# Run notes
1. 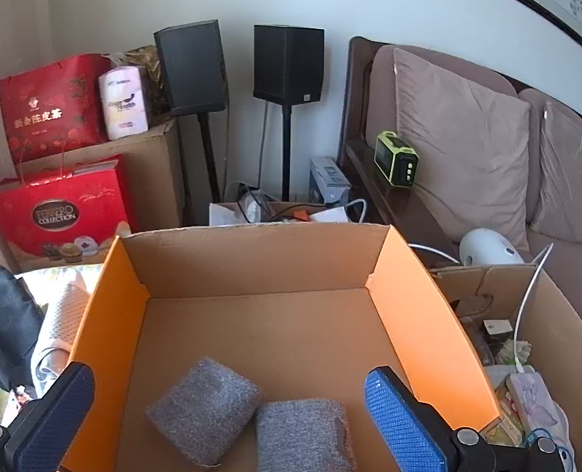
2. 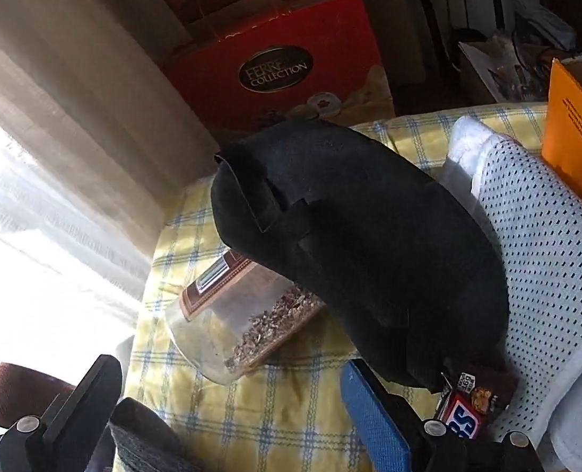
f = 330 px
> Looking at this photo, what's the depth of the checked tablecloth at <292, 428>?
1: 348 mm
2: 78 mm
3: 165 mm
3
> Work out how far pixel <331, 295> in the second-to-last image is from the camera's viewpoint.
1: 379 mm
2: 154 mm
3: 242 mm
1
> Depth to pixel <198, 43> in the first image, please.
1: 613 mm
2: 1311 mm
1
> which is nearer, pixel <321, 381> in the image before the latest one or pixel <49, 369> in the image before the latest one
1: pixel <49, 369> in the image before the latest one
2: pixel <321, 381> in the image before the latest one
1
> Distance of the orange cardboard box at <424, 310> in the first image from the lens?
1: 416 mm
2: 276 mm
2
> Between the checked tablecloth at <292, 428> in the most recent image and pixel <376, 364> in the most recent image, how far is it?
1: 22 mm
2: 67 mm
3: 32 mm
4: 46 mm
2
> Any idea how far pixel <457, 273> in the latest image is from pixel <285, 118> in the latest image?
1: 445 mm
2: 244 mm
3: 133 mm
1
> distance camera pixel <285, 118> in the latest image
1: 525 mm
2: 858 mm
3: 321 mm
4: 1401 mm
1
